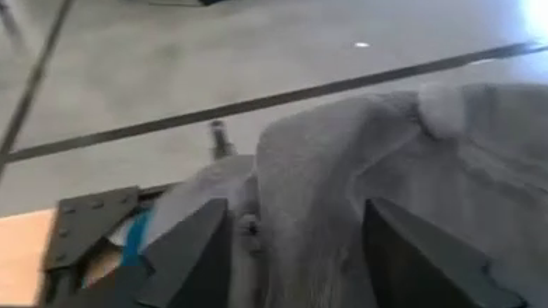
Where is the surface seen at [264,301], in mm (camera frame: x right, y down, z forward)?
(-3, 36, 113)

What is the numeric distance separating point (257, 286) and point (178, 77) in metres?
1.987

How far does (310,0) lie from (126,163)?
4.548ft

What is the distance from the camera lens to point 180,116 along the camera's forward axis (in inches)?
71.07

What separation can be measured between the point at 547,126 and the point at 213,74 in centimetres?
193.0

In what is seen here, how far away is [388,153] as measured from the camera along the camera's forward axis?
0.129 m

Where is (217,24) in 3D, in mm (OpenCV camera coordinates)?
(-298, -683, 2353)

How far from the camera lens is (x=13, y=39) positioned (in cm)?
253.7

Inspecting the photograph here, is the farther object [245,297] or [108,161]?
[108,161]

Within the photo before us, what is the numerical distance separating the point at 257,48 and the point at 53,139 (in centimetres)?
98.6

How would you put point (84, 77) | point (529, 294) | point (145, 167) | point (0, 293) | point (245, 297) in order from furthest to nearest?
point (84, 77) > point (145, 167) > point (0, 293) > point (245, 297) > point (529, 294)

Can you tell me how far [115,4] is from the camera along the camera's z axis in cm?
270.4

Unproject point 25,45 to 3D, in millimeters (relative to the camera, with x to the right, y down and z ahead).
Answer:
(-1408, -616, 2453)

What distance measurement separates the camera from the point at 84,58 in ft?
7.405

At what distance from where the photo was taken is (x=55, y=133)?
1.822m

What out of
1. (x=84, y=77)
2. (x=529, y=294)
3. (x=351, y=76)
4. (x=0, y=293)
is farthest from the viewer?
(x=84, y=77)

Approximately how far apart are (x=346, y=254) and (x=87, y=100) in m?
2.072

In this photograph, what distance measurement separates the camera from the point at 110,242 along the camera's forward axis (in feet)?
0.998

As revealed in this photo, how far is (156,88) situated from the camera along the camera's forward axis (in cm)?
196.9

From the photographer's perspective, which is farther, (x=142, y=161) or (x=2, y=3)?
(x=2, y=3)

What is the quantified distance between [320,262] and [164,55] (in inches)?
86.60

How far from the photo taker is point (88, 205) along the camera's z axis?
322 mm

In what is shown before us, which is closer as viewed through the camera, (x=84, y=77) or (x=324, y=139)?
(x=324, y=139)
